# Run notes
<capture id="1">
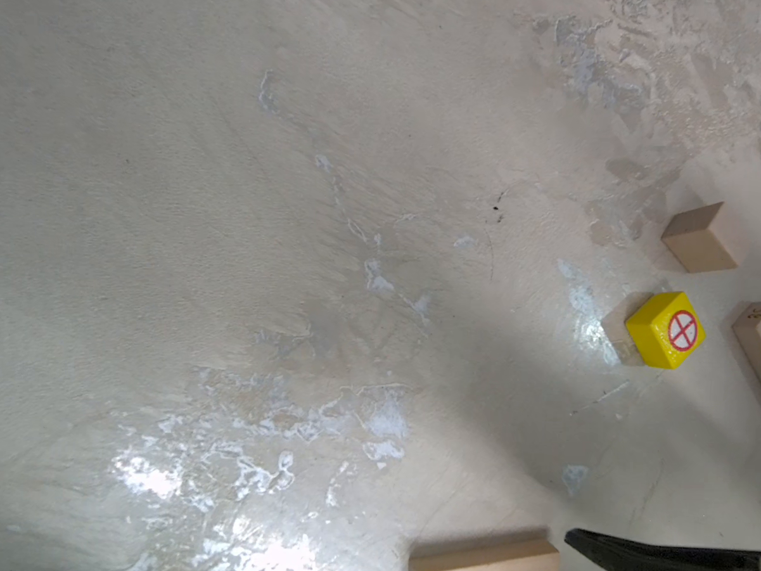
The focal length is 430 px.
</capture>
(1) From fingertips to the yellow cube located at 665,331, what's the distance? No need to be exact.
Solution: approx 19 centimeters
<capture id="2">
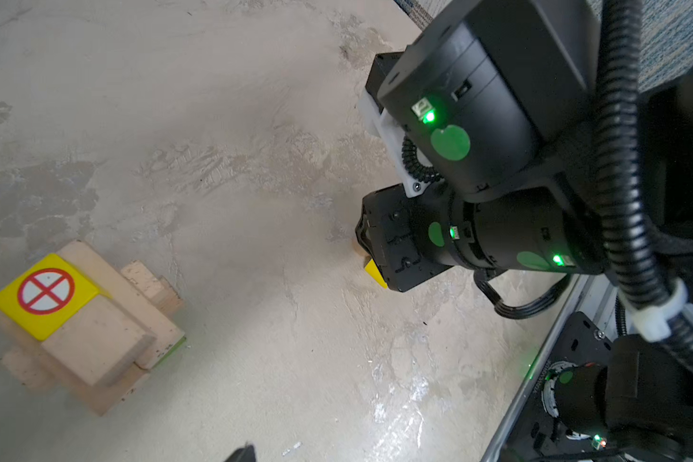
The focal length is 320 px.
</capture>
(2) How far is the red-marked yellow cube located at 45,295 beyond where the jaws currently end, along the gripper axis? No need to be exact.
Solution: Close to 7 centimeters.
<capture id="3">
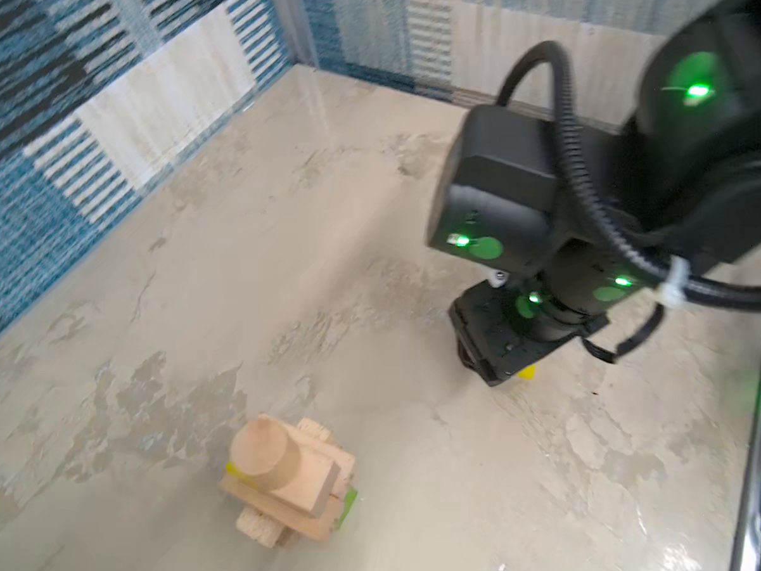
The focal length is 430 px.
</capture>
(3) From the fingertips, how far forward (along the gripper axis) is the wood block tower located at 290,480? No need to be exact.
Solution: Estimated 12 centimeters.
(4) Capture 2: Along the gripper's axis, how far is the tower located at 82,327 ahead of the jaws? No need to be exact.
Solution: Around 6 centimeters forward.
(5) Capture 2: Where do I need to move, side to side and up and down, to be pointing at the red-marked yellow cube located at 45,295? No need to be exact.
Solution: Just 15 centimeters to the left and 0 centimeters up.
